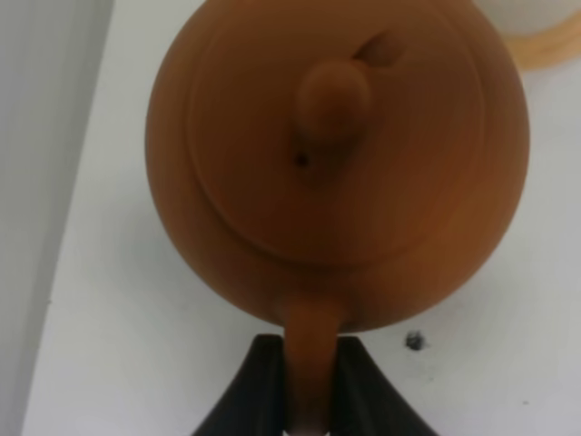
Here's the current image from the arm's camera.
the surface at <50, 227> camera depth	28.2 cm.
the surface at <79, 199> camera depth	28.2 cm.
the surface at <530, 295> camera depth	20.0 cm.
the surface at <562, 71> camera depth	20.1 cm.
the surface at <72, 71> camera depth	28.2 cm.
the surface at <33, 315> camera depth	27.8 cm.
